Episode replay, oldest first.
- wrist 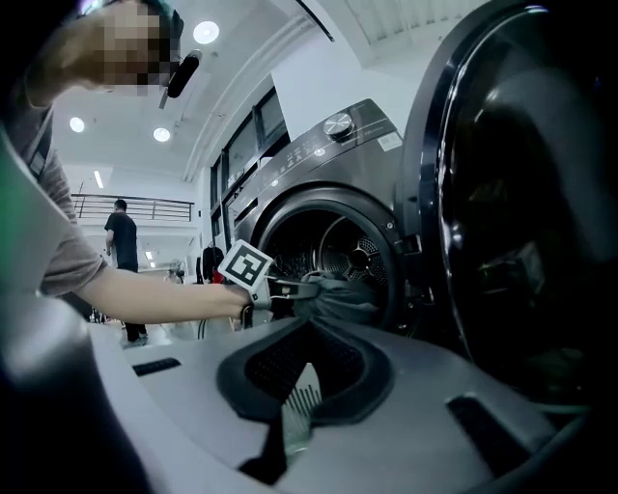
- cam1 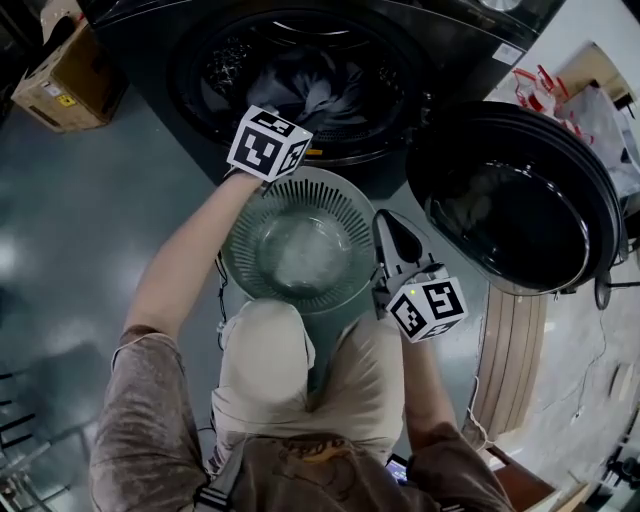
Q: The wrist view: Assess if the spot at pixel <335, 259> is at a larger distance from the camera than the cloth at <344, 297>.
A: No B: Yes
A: B: Yes
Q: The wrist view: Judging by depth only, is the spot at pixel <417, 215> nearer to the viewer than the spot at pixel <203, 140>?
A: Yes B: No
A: A: Yes
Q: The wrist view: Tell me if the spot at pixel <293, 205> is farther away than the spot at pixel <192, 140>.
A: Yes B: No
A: B: No
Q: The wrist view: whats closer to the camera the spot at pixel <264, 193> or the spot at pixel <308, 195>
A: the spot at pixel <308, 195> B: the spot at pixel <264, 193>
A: A: the spot at pixel <308, 195>
